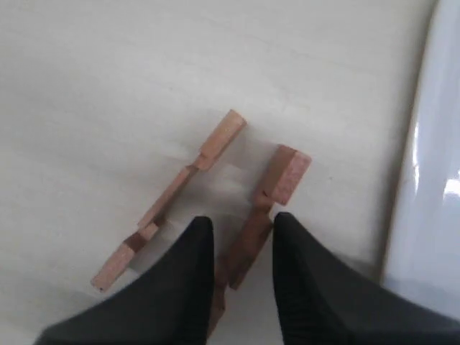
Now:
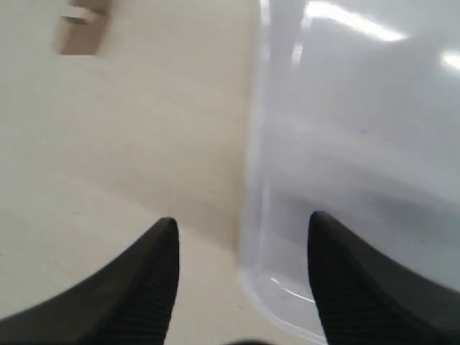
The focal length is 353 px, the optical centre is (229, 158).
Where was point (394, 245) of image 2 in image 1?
out of view
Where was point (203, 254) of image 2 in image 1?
out of view
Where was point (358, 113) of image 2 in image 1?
out of view
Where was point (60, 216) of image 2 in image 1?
out of view
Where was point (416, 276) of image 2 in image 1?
on the gripper
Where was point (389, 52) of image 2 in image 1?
out of view
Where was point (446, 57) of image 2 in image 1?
out of view
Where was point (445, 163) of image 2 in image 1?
out of view
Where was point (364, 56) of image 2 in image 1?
out of view
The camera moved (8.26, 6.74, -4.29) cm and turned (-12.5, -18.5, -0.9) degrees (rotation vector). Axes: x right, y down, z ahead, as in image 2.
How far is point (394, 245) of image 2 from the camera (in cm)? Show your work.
Match in image 1: out of view, so can't triangulate
Depth by eye ≈ 16.3 cm
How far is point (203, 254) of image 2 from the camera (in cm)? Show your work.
Match in image 1: out of view, so can't triangulate
Depth by eye ≈ 20.4 cm
